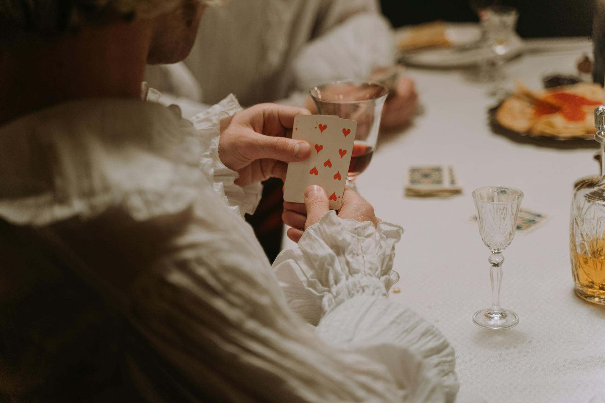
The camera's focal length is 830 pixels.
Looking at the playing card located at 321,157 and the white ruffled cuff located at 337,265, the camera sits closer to the white ruffled cuff.
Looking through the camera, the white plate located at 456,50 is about 162 cm away.
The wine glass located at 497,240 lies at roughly 80 cm from the camera.
